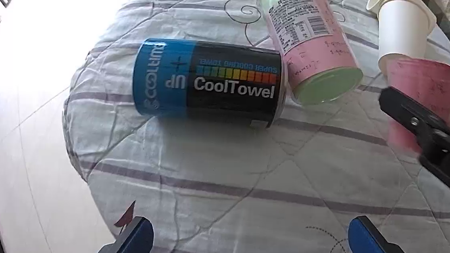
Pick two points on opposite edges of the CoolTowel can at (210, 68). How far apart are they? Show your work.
Real size ≈ 5.5 cm
Opposite edges: (205, 116), (213, 42)
Apparent size = sqrt((213 - 205)^2 + (116 - 42)^2) = 74 px
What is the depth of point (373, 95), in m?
0.238
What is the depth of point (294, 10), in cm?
18.3
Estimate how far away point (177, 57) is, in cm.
15.7
